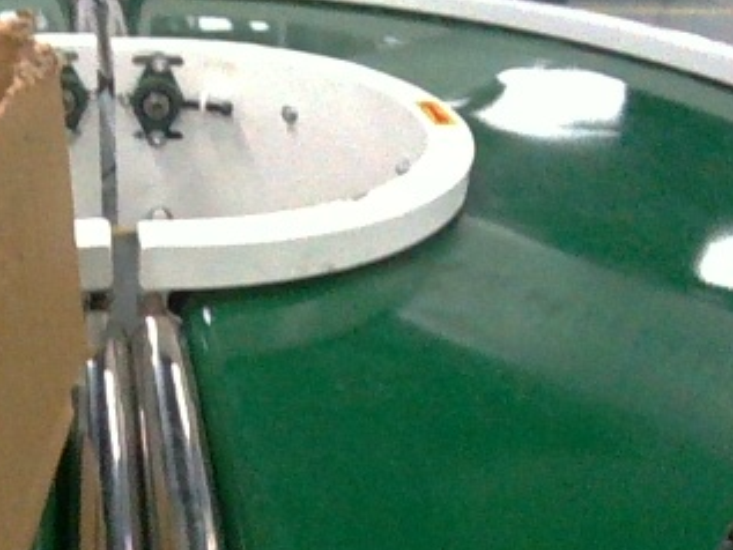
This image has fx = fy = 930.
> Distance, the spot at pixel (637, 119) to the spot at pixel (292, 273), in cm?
61.1 cm
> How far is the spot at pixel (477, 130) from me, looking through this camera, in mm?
1018 mm
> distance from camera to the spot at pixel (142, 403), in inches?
20.3 in
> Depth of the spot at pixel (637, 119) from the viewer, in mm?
1106 mm
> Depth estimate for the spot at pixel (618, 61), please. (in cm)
138.0 cm
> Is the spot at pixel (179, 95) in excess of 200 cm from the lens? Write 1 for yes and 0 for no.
0
